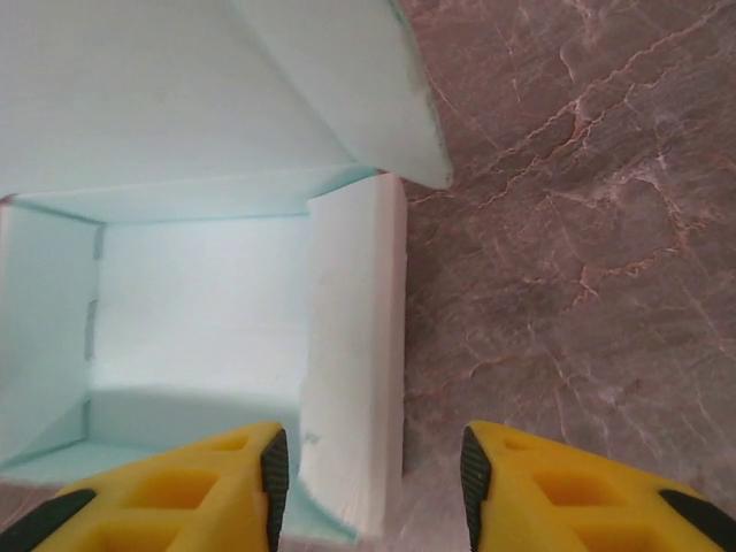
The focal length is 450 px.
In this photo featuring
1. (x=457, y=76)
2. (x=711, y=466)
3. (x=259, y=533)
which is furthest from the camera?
(x=457, y=76)

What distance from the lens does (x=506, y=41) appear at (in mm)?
161

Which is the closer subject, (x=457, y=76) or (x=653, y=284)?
(x=653, y=284)

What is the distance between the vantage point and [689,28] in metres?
0.144

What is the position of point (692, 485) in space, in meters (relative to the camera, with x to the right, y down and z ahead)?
(0.096, 0.064, 0.134)

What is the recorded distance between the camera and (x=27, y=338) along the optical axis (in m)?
0.185

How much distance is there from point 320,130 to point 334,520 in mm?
108

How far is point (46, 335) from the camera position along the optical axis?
0.628 feet

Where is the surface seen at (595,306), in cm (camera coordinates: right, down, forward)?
(7.3, 1.1, 14.6)

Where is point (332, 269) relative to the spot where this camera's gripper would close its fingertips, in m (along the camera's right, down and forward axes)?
(-0.013, -0.036, 0.047)

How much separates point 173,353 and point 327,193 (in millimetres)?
104

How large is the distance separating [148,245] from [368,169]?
0.124 meters

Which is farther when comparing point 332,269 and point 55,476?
point 55,476

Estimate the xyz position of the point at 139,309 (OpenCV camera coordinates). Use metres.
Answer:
(-0.104, 0.017, 0.200)

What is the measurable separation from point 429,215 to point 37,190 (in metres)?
0.144

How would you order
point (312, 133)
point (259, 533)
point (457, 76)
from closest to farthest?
point (259, 533), point (312, 133), point (457, 76)

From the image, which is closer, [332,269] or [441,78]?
[332,269]

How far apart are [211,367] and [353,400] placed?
0.278ft

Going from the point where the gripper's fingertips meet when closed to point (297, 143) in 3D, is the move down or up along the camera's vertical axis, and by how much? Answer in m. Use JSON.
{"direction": "up", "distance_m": 0.068}

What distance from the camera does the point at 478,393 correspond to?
15.5 cm

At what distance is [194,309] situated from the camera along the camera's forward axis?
191mm

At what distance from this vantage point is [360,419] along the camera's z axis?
126 millimetres

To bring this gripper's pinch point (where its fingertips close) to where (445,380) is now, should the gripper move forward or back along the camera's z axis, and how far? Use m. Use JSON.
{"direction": "forward", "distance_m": 0.065}

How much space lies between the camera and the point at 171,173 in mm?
141

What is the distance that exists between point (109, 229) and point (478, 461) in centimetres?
19.9

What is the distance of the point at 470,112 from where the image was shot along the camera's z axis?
0.163 m

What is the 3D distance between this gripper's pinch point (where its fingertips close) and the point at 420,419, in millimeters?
71
